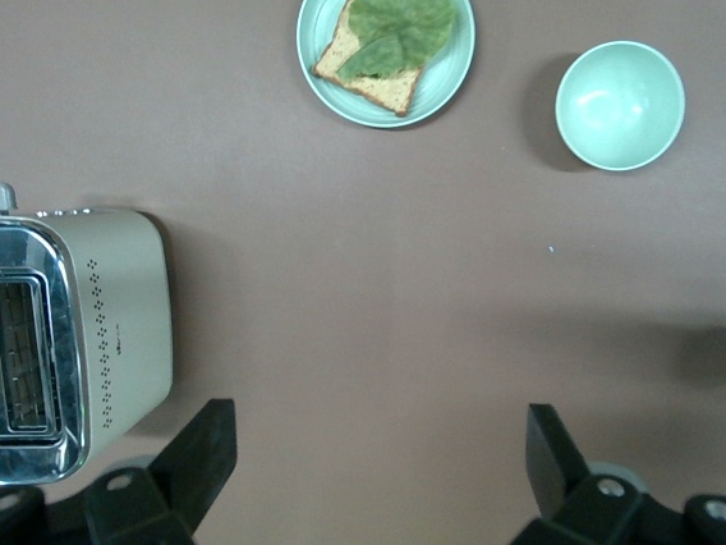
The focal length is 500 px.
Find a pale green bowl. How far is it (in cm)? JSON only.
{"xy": [620, 96], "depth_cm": 56.2}
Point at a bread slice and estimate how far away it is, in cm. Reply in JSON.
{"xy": [393, 94], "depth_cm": 55.8}
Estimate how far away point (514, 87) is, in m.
0.576
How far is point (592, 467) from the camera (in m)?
0.624
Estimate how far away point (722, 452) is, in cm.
61.6
